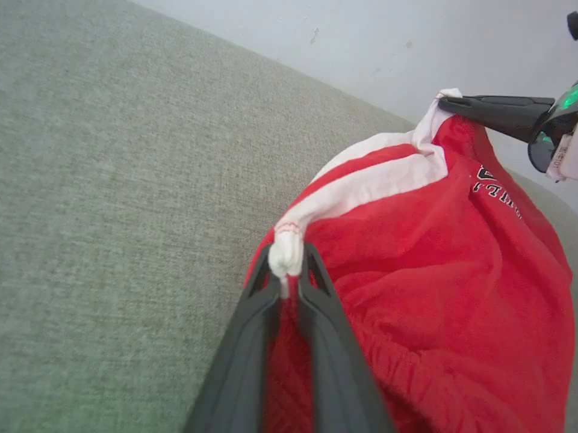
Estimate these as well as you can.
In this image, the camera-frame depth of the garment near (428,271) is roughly 0.135m.
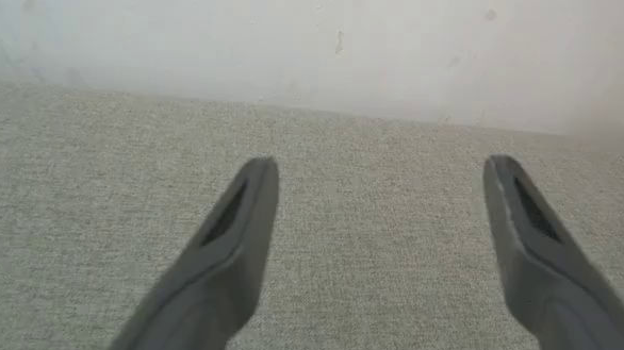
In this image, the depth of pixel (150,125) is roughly 0.293m.
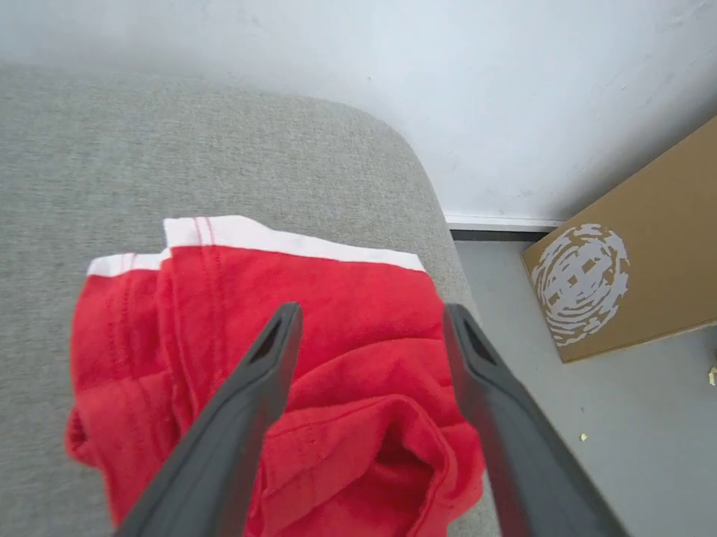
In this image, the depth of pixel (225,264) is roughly 0.154m.
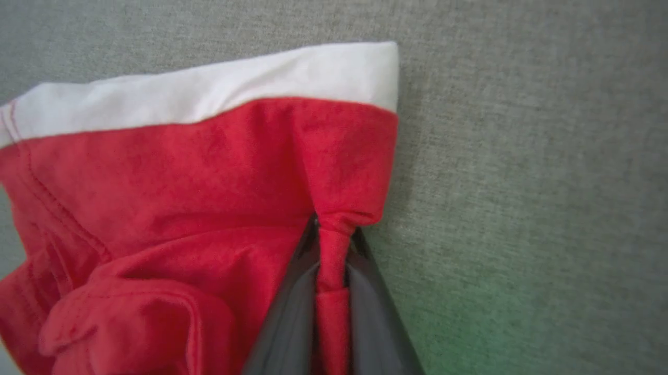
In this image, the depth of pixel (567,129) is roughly 0.083m.
